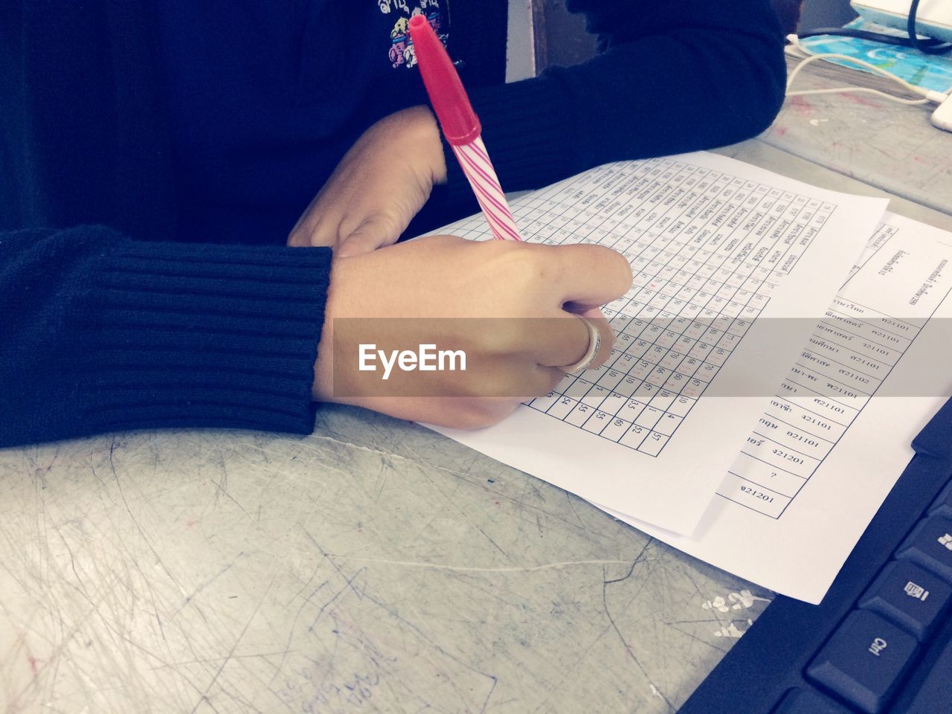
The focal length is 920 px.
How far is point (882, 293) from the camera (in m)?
0.426
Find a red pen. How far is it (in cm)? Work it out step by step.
Pixel: (461, 128)
Opposite edges: (415, 15), (509, 240)
Apparent size = sqrt((509 - 415)^2 + (240 - 15)^2) = 244 px
Physical size: about 10.0 cm
Depth = focal length * physical size / apparent size = 920 * 10.0 / 244 = 37.7 cm
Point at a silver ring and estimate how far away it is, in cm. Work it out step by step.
Pixel: (590, 350)
Opposite edges: (579, 371), (596, 325)
Apparent size = sqrt((596 - 579)^2 + (371 - 325)^2) = 49 px
Physical size: about 2.0 cm
Depth = focal length * physical size / apparent size = 920 * 2.0 / 49 = 37.6 cm
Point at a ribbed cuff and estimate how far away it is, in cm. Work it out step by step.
Pixel: (203, 336)
Opposite edges: (85, 355), (323, 319)
Apparent size = sqrt((323 - 85)^2 + (355 - 319)^2) = 241 px
Physical size: about 9.5 cm
Depth = focal length * physical size / apparent size = 920 * 9.5 / 241 = 36.3 cm
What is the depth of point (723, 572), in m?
0.318
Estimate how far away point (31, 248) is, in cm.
36.1
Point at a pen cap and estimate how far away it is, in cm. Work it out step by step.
Pixel: (442, 85)
Opposite edges: (414, 15), (468, 143)
Apparent size = sqrt((468 - 414)^2 + (143 - 15)^2) = 139 px
Physical size: about 5.6 cm
Depth = focal length * physical size / apparent size = 920 * 5.6 / 139 = 37.1 cm
